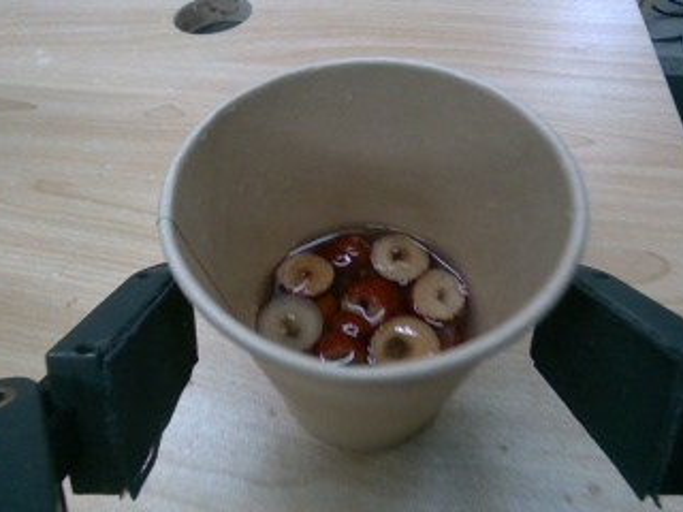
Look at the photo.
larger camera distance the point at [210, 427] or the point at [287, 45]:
the point at [287, 45]
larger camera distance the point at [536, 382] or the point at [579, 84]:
the point at [579, 84]
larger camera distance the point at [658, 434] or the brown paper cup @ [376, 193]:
the brown paper cup @ [376, 193]
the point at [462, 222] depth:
12 cm
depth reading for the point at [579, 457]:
13 cm
